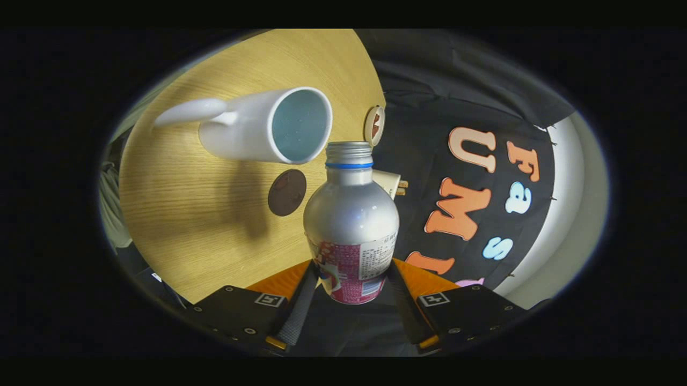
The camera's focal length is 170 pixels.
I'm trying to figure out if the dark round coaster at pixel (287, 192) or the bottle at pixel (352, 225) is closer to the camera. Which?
bottle
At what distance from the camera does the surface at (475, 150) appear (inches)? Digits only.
26.5
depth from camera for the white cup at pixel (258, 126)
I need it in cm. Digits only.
8.6
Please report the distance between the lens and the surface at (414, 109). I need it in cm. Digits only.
76.3
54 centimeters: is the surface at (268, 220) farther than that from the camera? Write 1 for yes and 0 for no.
0
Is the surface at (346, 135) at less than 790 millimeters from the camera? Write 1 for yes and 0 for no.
1
